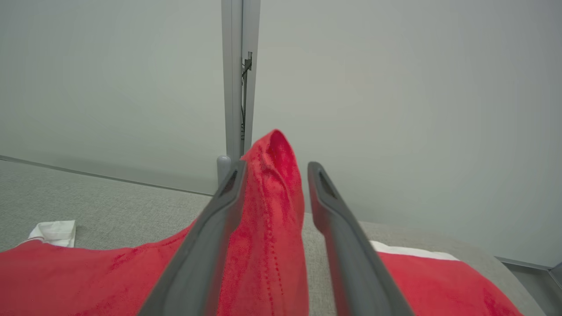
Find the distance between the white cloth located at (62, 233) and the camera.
Approx. 21.8 centimetres.
